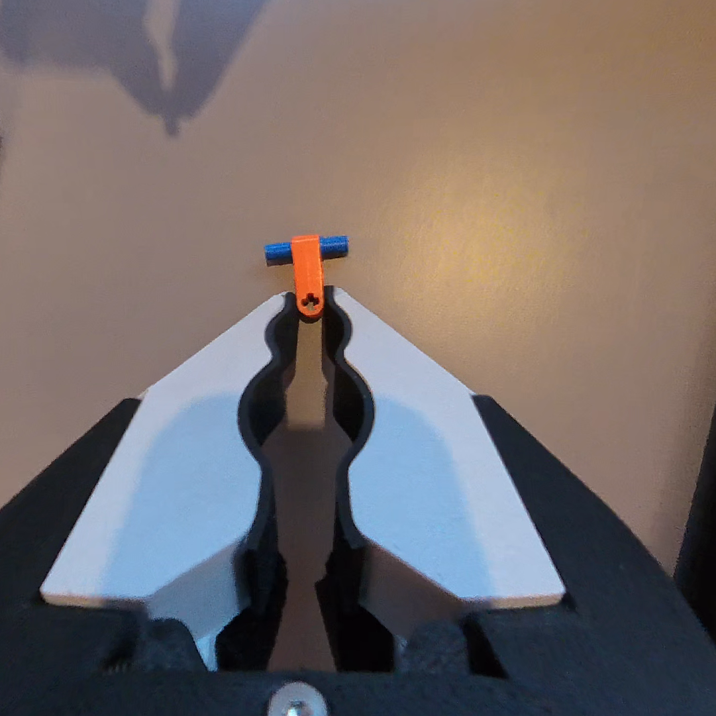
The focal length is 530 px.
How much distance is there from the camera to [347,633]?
0.15 m

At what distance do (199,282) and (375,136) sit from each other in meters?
0.07

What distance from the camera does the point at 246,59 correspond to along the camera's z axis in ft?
0.51

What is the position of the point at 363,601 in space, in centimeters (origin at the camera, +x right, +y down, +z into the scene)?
(0.0, 3.4, 7.6)

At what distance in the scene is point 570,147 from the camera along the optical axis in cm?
15.2

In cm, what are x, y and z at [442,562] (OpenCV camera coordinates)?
(1.0, 2.6, 7.0)

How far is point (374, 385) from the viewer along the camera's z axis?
0.324ft

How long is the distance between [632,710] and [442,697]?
2.0cm

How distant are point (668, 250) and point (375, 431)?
10.9cm

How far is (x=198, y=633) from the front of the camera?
0.07 metres

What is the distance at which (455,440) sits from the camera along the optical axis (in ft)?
0.29

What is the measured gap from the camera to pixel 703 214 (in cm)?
15.0

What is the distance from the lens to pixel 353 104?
0.508 ft

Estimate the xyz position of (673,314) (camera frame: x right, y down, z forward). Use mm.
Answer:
(83, -12, 150)

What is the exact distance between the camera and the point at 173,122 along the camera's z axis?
15.8 centimetres

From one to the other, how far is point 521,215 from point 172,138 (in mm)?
106
